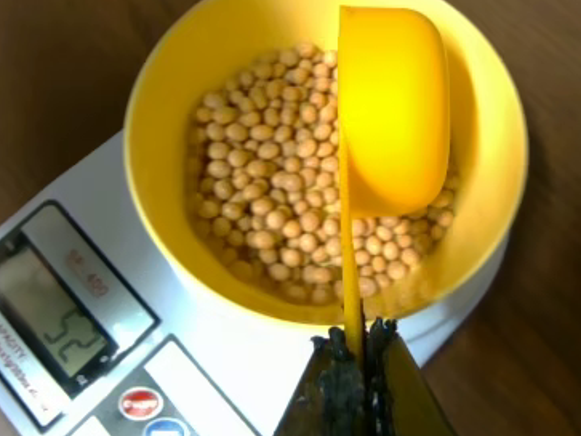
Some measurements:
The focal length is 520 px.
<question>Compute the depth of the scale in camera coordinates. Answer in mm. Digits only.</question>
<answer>186</answer>
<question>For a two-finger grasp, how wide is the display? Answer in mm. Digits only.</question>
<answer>18</answer>
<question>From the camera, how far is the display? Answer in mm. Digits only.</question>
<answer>195</answer>
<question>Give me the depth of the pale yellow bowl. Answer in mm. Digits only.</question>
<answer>178</answer>
